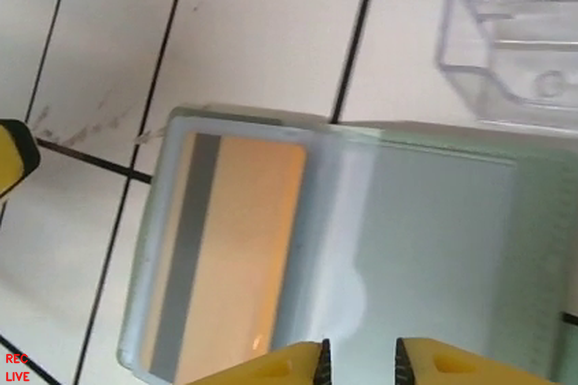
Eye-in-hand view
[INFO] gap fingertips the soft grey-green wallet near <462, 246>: 57mm
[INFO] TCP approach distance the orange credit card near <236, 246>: 81mm
